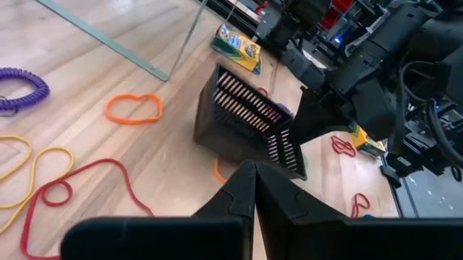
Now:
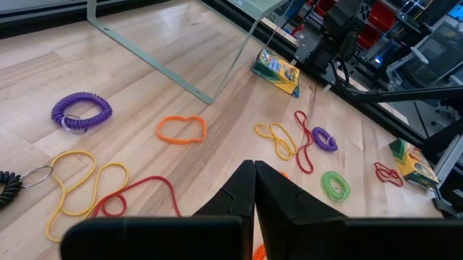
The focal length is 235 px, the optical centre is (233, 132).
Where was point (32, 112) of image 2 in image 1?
out of view
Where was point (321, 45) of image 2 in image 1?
[282, 21]
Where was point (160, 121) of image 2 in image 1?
[109, 100]
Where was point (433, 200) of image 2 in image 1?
[380, 167]
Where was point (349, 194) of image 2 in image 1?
[308, 166]
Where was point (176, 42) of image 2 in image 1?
[126, 14]
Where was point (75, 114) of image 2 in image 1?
[1, 93]
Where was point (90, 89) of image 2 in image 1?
[19, 65]
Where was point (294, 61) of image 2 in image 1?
[255, 37]
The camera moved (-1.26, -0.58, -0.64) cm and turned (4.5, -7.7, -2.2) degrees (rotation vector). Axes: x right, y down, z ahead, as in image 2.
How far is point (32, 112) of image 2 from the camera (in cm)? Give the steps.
In image 1: out of view, so can't triangulate
Depth ≈ 22.9 cm
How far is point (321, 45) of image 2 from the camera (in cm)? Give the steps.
In image 1: (282, 21)
Lens distortion: small
With the camera's turn undone = (282, 21) rotated by (-4.5, 7.7, 2.2) degrees = (318, 42)
Disparity in x = 318 - 321 = -3 px, too small to triangulate
Depth ≈ 56.2 cm
